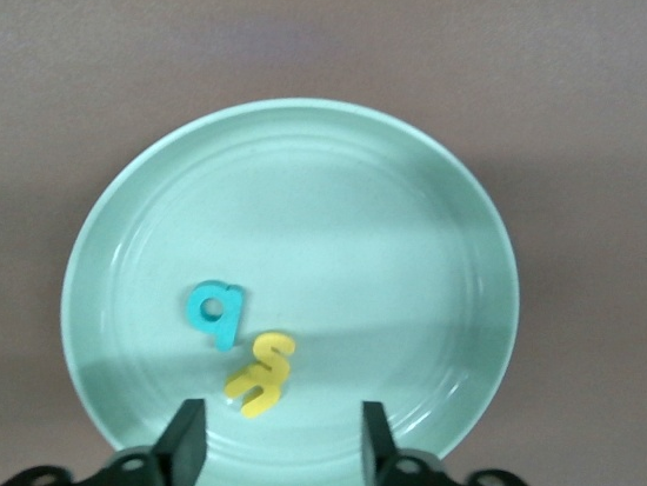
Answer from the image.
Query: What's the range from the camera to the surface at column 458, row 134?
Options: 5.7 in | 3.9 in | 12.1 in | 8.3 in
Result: 8.3 in
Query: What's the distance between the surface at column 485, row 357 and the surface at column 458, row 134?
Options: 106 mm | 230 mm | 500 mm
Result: 106 mm
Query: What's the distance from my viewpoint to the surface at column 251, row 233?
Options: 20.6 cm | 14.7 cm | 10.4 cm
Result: 20.6 cm
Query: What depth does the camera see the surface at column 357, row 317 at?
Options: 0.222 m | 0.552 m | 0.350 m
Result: 0.222 m
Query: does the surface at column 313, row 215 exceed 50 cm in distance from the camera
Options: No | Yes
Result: No
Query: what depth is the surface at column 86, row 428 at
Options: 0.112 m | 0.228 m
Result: 0.228 m
